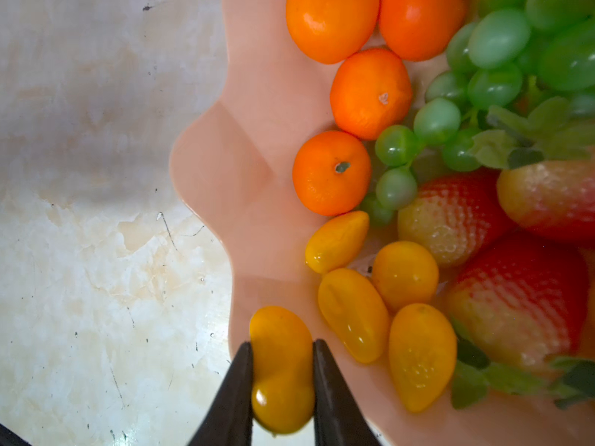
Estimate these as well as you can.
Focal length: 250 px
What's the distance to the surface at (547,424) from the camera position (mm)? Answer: 98 mm
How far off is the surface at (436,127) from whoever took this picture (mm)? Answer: 115 mm
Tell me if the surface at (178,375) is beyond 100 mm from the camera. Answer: yes
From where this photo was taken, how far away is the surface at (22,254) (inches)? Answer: 10 in
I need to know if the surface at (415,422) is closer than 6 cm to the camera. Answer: no
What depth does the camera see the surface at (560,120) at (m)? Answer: 0.09 m
